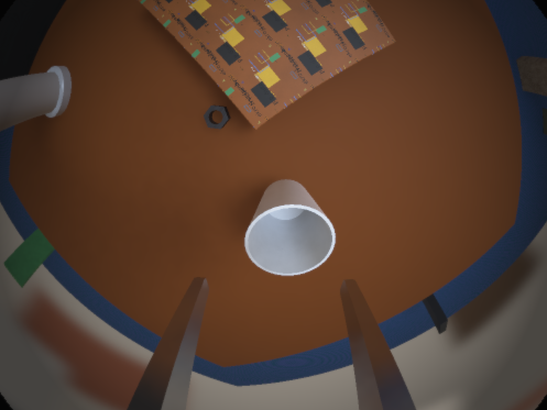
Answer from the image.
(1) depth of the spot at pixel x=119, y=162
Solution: 242 millimetres
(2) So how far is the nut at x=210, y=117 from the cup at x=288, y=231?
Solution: 171 millimetres
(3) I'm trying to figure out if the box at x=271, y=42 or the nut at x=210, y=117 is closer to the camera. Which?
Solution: the box
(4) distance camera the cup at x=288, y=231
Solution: 265 millimetres
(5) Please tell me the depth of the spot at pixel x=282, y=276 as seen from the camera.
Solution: 344 millimetres
